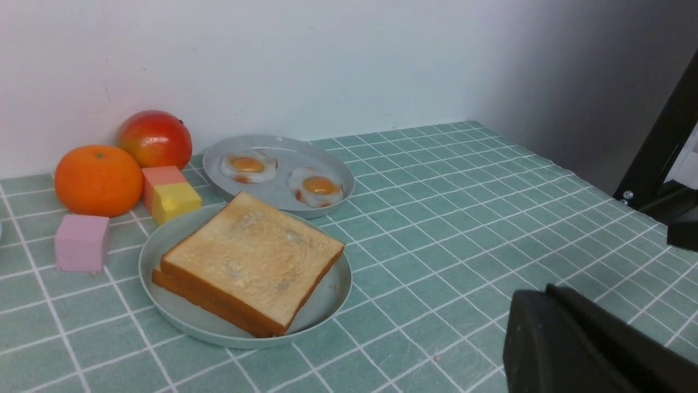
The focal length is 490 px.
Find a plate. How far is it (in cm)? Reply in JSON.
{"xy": [294, 152], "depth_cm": 69.2}
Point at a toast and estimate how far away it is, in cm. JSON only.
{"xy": [251, 263], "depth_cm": 41.8}
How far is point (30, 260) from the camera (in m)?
0.422
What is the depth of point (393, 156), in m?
0.814
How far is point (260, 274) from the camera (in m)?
0.413
